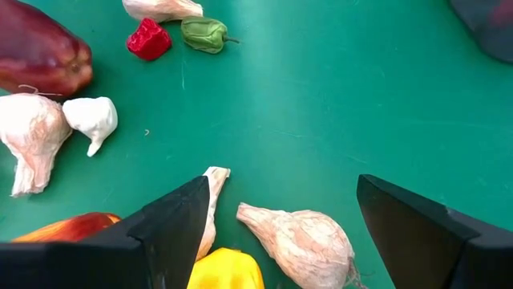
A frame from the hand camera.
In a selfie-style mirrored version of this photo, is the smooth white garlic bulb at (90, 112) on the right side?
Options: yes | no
yes
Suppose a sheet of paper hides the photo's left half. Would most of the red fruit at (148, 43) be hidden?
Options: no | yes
yes
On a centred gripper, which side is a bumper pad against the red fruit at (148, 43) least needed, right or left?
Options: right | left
right
